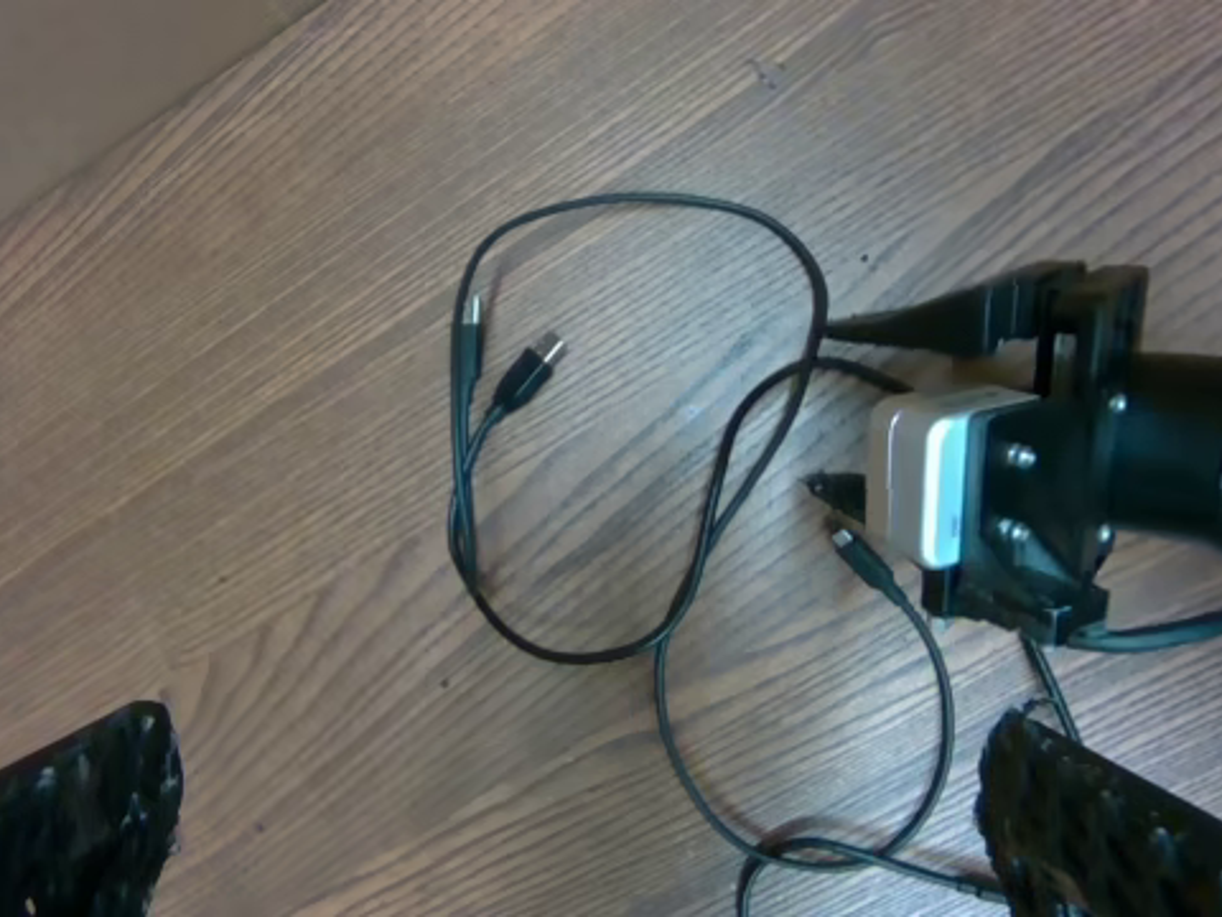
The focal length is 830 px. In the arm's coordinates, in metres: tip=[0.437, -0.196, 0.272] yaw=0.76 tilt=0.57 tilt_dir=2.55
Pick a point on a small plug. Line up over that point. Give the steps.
Small plug: pixel (528, 373)
Where the gripper would land: (672, 595)
Offset right in the picture: about -0.065 m
Offset up in the picture: about 0.099 m
Picture right, in the arm's axes = (cos(yaw), sin(yaw)) = (cos(0.76), sin(0.76)) = (0.725, 0.689)
Picture up, in the arm's axes = (-sin(yaw), cos(yaw)) = (-0.689, 0.725)
Move = offset right * picture right + offset up * picture up = -0.065 * (0.725, 0.689) + 0.099 * (-0.689, 0.725) = (-0.115, 0.027) m
Goal = tip + move = (0.437, -0.196) + (-0.115, 0.027) = (0.322, -0.169) m
Length of the move = sqrt((-0.115)^2 + 0.027^2) = 0.118 m
Lined up to begin with (within 0.02 m)? 0.118 >= 0.02, so no
